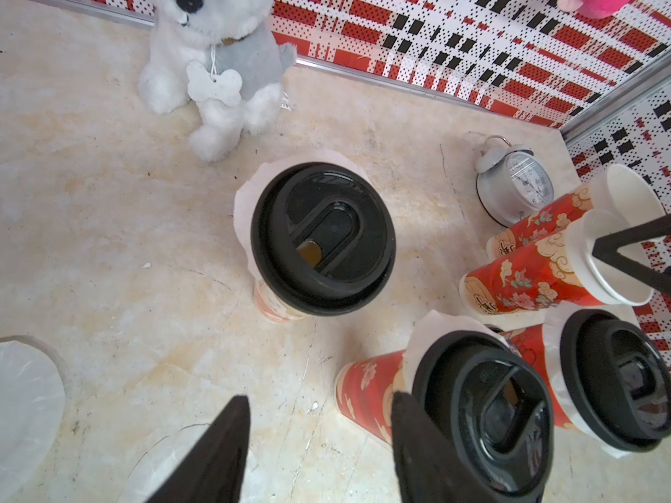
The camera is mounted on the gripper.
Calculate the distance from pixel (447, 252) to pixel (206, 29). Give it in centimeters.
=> Close to 39 cm.
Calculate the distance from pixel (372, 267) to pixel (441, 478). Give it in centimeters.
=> Close to 10 cm.
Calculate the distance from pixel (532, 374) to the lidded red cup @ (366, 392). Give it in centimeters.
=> Close to 11 cm.
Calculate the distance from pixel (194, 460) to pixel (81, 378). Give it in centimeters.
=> Close to 26 cm.
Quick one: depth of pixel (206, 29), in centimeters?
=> Somewhere near 22 cm.
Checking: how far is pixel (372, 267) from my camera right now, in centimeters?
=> It's roughly 16 cm from the lens.
